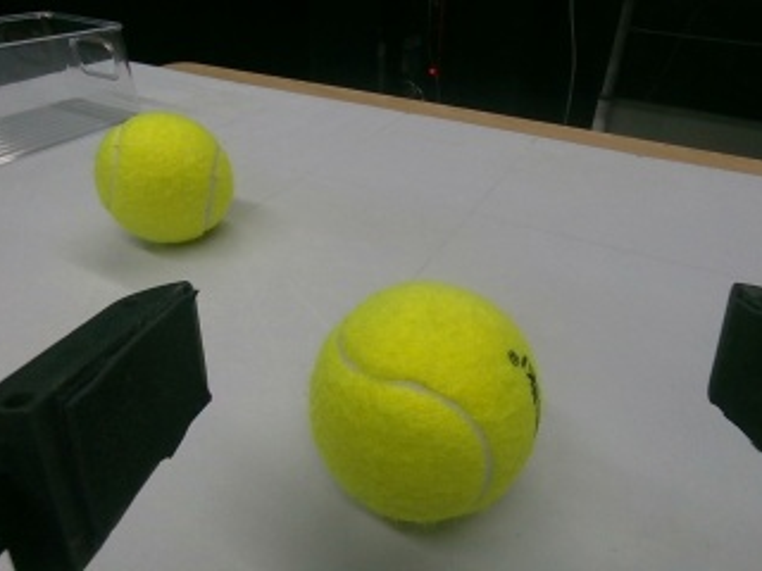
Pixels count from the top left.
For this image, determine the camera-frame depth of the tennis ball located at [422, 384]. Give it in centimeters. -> approximately 12.0 centimeters
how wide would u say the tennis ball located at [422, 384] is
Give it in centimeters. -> approximately 5.9 centimeters
